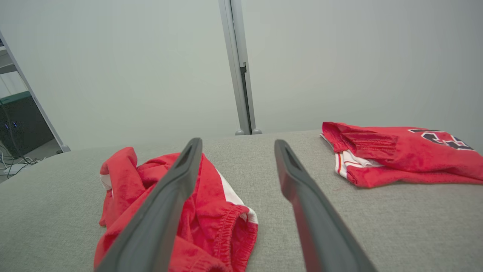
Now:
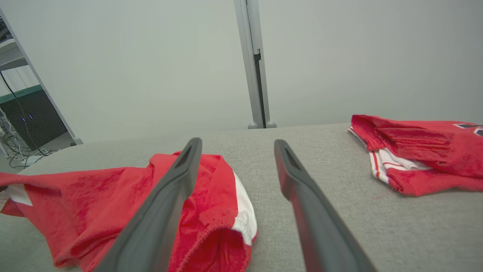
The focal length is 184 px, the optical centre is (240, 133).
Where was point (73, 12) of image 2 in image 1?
[67, 23]
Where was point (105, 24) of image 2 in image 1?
[99, 35]
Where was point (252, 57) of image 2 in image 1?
[238, 69]
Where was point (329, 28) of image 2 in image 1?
[306, 45]
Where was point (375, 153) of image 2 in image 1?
[339, 154]
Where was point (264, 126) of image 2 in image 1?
[250, 133]
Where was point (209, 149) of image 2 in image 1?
hidden
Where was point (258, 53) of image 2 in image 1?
[244, 66]
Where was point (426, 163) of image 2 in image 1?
[378, 161]
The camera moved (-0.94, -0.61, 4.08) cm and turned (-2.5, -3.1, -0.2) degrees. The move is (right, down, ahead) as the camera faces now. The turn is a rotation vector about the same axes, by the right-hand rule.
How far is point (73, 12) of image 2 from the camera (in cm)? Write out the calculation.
In image 1: (67, 23)
Lens distortion: too large to triangulate
Depth ≈ 63.5 cm
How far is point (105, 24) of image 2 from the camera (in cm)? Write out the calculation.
In image 1: (99, 35)
Lens distortion: too large to triangulate
Depth ≈ 63.4 cm
